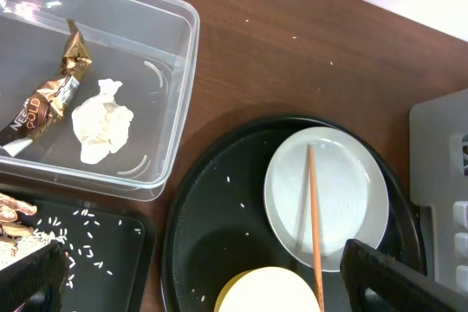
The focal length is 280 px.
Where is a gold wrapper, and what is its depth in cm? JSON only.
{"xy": [45, 104], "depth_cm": 29.3}
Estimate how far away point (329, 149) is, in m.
0.401
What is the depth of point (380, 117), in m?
0.450
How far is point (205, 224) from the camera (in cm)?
33.8
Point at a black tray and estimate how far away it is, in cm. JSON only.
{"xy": [211, 250], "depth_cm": 33.4}
